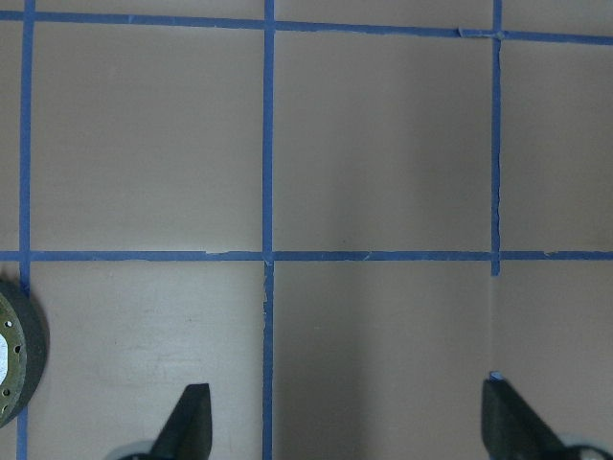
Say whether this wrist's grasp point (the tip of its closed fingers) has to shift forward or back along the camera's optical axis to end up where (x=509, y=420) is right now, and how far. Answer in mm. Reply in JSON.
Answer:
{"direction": "back", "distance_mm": 35}

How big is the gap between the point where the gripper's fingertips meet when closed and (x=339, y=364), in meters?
0.313

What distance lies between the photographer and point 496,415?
13.4 cm

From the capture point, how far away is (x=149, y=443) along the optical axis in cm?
44.7

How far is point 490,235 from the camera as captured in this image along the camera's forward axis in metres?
0.477

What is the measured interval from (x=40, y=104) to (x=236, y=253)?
0.244 metres

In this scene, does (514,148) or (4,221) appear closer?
(4,221)

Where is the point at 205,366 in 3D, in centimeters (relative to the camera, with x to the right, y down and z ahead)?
(-10.5, 13.7, 45.2)

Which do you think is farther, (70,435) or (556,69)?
(556,69)

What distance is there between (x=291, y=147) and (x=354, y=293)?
16.6cm

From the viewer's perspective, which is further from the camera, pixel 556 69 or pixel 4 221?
pixel 556 69

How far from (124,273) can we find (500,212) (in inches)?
15.64

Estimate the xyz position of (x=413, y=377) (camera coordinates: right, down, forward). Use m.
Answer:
(0.110, 0.153, 0.468)

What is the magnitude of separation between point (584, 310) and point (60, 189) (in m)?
0.565

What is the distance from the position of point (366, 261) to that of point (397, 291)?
4.7 centimetres

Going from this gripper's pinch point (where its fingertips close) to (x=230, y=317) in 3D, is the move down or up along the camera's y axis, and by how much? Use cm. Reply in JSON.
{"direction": "down", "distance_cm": 3.0}

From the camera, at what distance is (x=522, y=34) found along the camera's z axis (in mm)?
483

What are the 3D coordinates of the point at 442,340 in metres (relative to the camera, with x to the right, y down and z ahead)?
(0.142, 0.115, 0.471)

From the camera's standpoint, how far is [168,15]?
0.453 m

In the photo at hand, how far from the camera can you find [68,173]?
1.456ft

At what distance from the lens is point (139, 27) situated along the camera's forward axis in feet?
1.479

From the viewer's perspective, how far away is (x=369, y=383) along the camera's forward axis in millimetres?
465

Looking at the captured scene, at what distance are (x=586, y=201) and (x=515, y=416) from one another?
0.448 meters

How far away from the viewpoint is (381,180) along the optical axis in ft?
1.537

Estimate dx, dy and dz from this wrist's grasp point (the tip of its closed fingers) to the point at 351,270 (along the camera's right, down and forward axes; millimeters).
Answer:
(33, -17, 304)
